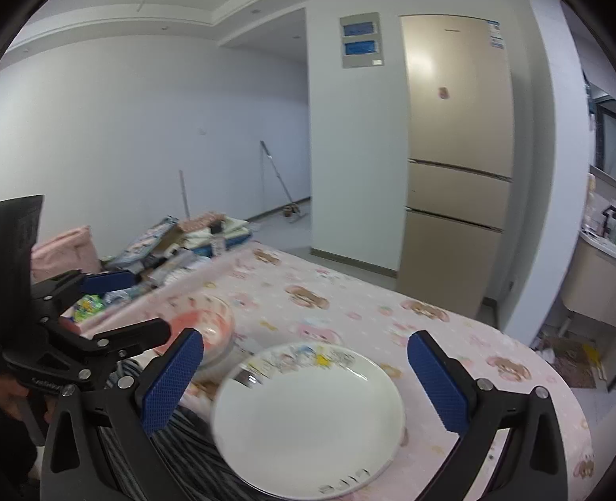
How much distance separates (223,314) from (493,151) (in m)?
1.178

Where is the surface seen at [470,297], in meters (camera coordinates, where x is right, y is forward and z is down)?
(0.868, 1.072, 0.240)

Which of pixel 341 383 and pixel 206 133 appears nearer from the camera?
pixel 341 383

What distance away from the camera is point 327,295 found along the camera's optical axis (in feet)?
1.591

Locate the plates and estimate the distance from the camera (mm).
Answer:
(309,423), 232 mm

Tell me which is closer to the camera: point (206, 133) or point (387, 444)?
point (387, 444)

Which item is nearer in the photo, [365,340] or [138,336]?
[138,336]

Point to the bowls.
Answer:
(206, 328)

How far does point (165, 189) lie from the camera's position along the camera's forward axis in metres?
2.152

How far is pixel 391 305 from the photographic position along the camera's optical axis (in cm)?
44.7

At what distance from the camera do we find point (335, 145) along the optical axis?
1782 millimetres

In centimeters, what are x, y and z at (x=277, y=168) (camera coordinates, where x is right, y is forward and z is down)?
(-43.4, 331.0, -116.7)

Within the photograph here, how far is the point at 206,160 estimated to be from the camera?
96.01 inches

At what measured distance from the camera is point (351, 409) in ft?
0.798

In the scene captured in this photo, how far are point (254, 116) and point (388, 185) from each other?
2082mm

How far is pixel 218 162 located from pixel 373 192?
1.831 metres

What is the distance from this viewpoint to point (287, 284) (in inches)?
20.63

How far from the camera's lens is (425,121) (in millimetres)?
922

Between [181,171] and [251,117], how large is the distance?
1.267 meters
